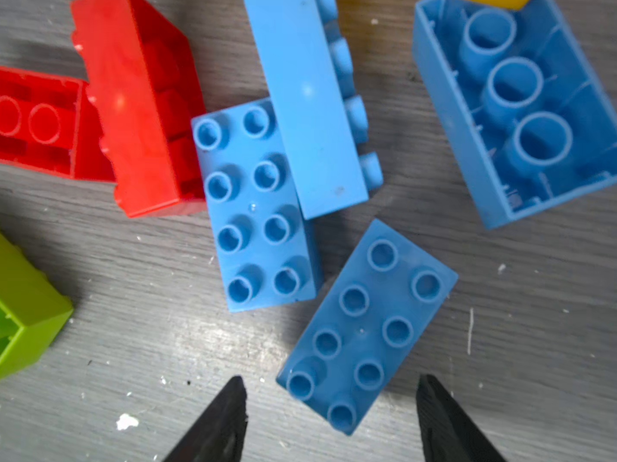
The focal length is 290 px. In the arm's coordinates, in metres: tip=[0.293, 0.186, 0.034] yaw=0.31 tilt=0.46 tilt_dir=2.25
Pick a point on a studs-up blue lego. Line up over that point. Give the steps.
Studs-up blue lego: at (368, 321)
Spot straight below the gripper: (331, 390)
Gap right in the image ≈ 0.012 m
Gap up in the image ≈ 0.022 m
Image right, in the arm's axes = (cos(yaw), sin(yaw)) = (cos(0.31), sin(0.31)) = (0.952, 0.305)
Image up, in the arm's axes = (-sin(yaw), cos(yaw)) = (-0.305, 0.952)
Move = gap right × image right + gap up × image up = 0.012 × (0.952, 0.305) + 0.022 × (-0.305, 0.952) = (0.005, 0.025) m
New position = tip + move = (0.293, 0.186) + (0.005, 0.025) = (0.298, 0.211) m
Distance to move = √(0.005² + 0.025²) = 0.025 m
Lined up before the move (within 0.02 m)? 0.025 ≥ 0.02, so no
